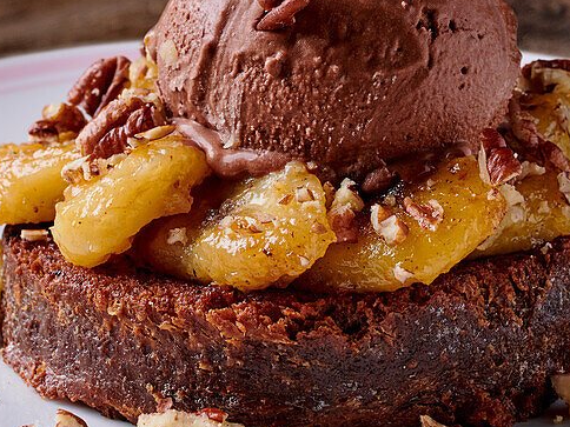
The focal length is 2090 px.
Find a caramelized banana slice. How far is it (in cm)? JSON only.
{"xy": [415, 234], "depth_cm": 31.5}
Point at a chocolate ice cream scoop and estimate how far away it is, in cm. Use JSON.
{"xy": [337, 53], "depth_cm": 32.5}
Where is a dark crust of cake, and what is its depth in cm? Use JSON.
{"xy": [309, 338], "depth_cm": 31.3}
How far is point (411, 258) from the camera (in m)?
0.314
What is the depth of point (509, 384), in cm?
32.4
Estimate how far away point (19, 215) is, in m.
0.342
